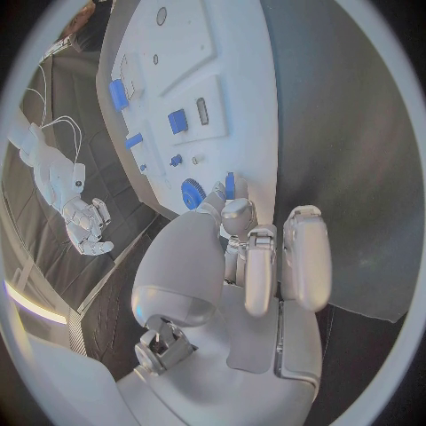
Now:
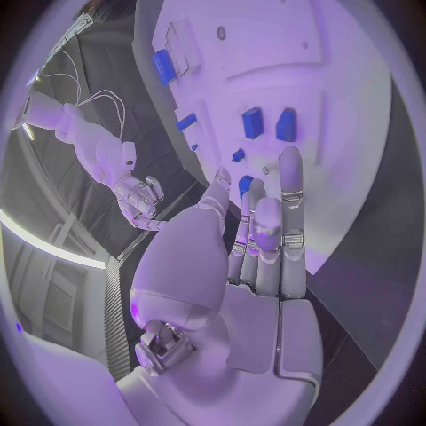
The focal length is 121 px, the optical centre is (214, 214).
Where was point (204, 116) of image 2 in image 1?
[148, 134]
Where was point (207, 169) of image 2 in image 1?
[157, 190]
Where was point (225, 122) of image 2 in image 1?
[163, 133]
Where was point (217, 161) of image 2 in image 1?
[163, 177]
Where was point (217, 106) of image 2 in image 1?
[157, 122]
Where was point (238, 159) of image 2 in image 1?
[176, 163]
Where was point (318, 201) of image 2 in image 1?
[242, 169]
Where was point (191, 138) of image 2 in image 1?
[139, 158]
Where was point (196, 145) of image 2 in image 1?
[145, 166]
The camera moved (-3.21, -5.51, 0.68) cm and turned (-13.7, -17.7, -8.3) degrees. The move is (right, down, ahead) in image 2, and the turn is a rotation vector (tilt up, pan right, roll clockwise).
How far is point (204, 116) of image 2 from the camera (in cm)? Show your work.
In image 1: (148, 134)
Lens distortion: too large to triangulate
Depth by eye ~ 19.2 cm
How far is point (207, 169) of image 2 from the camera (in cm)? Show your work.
In image 1: (157, 190)
Lens distortion: too large to triangulate
Depth by eye ~ 38.7 cm
